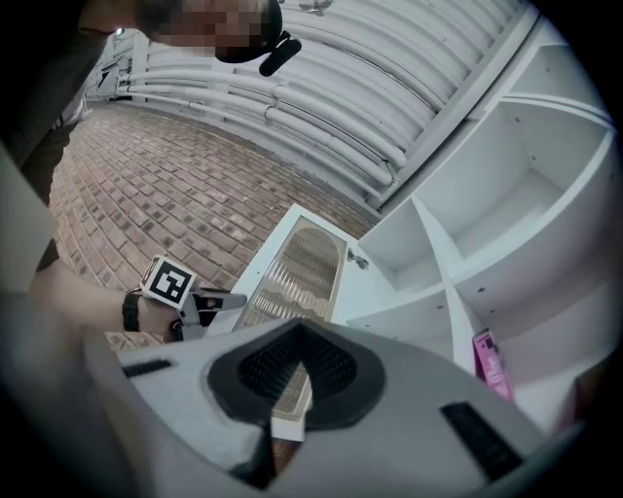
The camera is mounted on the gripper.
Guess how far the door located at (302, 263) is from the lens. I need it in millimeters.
about 416 mm
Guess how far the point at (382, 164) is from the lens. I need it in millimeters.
about 1059 mm
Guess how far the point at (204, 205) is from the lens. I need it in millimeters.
about 526 mm
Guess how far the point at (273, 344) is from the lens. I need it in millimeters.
about 74 mm
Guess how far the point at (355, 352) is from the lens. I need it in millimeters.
about 61 mm
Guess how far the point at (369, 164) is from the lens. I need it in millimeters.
about 827 mm
